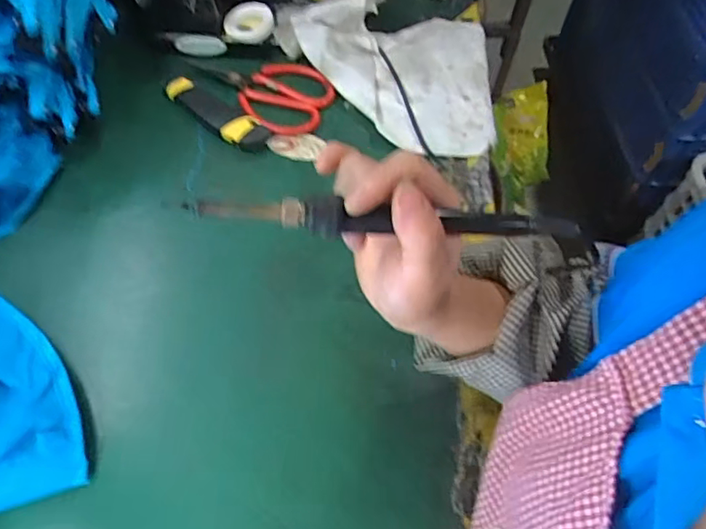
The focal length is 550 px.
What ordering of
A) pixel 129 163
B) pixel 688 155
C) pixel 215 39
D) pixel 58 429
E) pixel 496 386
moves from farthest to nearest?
pixel 688 155
pixel 215 39
pixel 129 163
pixel 58 429
pixel 496 386

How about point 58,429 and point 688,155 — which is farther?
point 688,155

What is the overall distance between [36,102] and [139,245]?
17.2 cm

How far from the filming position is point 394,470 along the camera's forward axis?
0.466m

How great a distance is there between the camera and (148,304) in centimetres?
51.9

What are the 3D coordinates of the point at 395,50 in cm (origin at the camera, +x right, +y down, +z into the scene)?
(5.3, -26.6, 68.6)

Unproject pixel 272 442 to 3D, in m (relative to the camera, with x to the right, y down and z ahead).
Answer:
(-0.069, 0.153, 0.474)

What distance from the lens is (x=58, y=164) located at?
58.1 cm

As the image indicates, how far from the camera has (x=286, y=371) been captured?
1.621ft

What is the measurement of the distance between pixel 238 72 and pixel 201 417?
406mm

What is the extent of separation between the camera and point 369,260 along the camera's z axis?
329 millimetres

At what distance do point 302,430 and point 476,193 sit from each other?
0.309 metres

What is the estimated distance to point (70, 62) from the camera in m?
0.584

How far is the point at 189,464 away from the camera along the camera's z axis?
46.6cm

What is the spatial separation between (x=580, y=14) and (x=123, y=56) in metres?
1.280

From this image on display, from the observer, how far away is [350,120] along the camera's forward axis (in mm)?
645

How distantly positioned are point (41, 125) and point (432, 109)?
1.380 ft

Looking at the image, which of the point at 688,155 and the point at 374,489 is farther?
the point at 688,155

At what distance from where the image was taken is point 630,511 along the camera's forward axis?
0.246 metres

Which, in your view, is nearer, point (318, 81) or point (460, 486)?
point (460, 486)

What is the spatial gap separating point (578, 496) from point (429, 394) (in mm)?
228

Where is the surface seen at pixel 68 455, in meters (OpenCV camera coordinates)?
(-0.226, 0.152, 0.439)

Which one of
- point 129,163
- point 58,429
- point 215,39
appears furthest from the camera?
point 215,39
